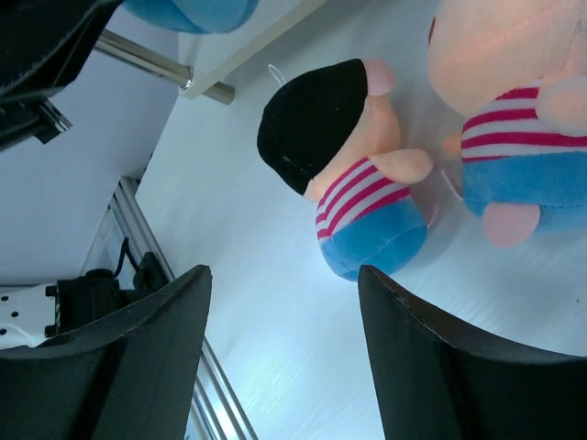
Prompt: In the frame, is the toy right or left of the jaws?
Response: right

Prompt: Should the striped shirt located at (361, 192) be moved right in order to line up with the stationary gripper? Yes or no?
Response: no

